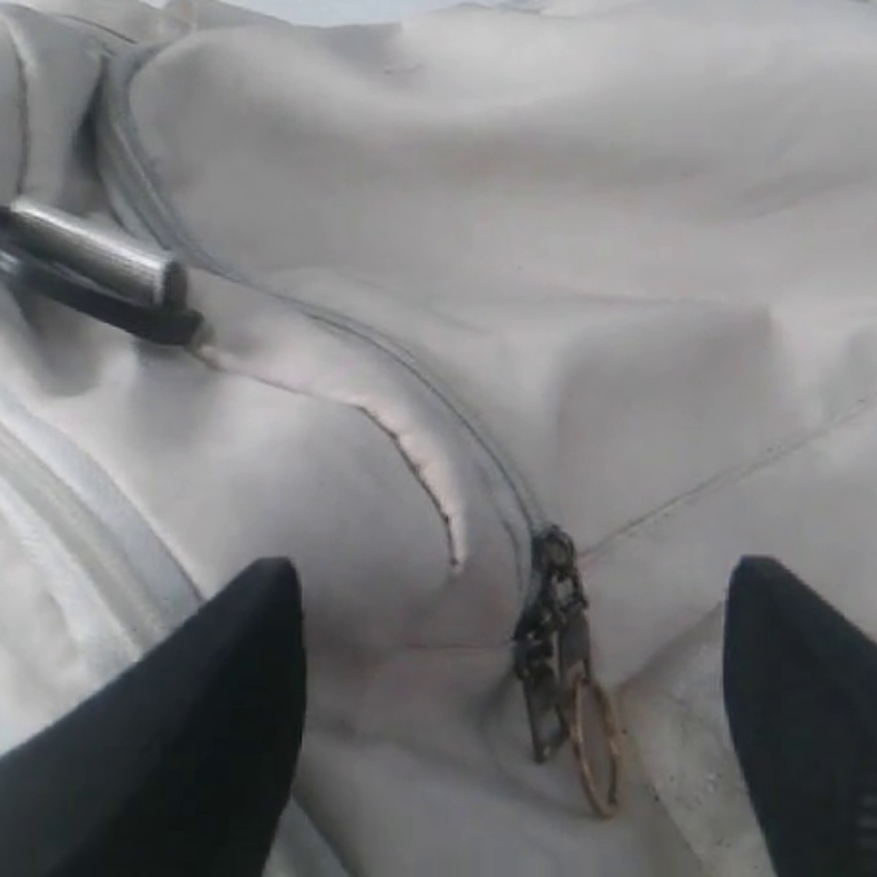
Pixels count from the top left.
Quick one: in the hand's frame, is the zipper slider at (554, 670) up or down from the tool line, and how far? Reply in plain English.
Move the gripper 6.4 cm down.
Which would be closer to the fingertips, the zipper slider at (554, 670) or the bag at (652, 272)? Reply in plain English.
The zipper slider is nearer.
